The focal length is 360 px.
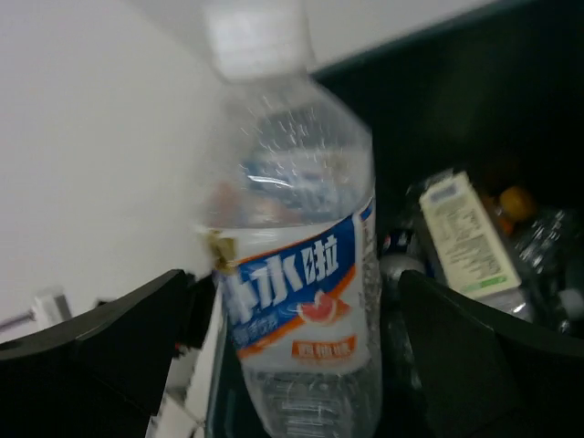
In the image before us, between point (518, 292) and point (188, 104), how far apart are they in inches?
30.41

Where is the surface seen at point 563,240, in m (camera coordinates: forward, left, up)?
(0.393, -0.293, -0.019)

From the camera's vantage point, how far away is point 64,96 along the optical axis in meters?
0.65

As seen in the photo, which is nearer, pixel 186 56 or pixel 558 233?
pixel 558 233

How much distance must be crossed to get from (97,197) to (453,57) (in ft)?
2.29

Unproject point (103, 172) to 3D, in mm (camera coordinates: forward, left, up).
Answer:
(720, 394, 102)

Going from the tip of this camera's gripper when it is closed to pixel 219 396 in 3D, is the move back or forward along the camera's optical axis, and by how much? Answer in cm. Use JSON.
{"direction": "forward", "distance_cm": 13.2}

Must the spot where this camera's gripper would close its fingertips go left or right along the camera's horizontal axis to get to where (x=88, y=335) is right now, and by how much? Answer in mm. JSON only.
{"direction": "left", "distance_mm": 44}

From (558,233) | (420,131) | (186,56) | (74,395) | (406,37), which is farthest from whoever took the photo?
(186,56)

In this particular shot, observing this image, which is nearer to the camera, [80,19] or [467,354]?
[467,354]

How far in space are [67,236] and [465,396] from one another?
0.77m

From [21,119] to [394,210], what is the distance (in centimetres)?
64.1

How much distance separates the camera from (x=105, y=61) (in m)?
0.69

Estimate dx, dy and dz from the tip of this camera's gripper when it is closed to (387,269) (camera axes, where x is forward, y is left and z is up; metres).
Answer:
(0.281, -0.109, -0.034)

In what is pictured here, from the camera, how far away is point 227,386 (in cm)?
28.6

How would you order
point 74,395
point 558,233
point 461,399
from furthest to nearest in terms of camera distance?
point 558,233 > point 461,399 > point 74,395

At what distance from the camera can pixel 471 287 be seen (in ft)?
1.01

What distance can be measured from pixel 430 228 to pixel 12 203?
2.250 ft

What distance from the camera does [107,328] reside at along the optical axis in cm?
8.6

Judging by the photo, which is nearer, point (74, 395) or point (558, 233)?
point (74, 395)

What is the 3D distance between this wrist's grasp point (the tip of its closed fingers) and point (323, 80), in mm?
222

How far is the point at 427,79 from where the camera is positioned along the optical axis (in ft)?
0.93

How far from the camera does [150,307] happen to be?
110 mm

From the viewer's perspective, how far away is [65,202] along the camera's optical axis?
0.68m

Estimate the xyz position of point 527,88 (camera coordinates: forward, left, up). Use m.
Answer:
(0.269, -0.174, 0.102)

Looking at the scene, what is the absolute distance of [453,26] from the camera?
238 millimetres

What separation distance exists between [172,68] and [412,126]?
0.64 m
